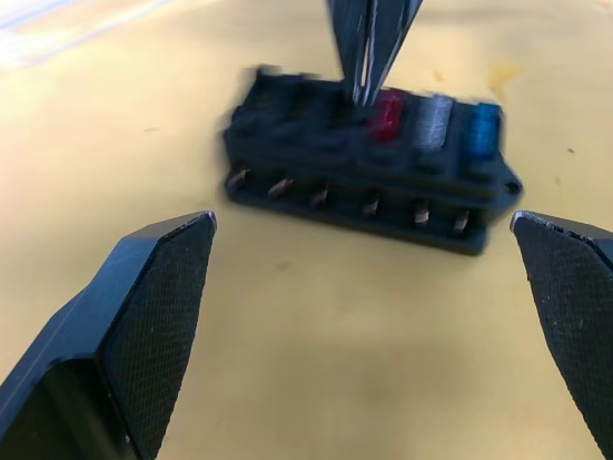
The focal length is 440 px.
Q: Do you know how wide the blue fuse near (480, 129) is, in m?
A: 0.011 metres
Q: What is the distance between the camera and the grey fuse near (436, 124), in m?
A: 0.147 metres
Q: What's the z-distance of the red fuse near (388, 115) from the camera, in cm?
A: 14.9 centimetres
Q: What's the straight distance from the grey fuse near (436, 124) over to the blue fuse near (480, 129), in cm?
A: 1.4 centimetres
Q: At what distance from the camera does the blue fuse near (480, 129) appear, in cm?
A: 14.3 centimetres
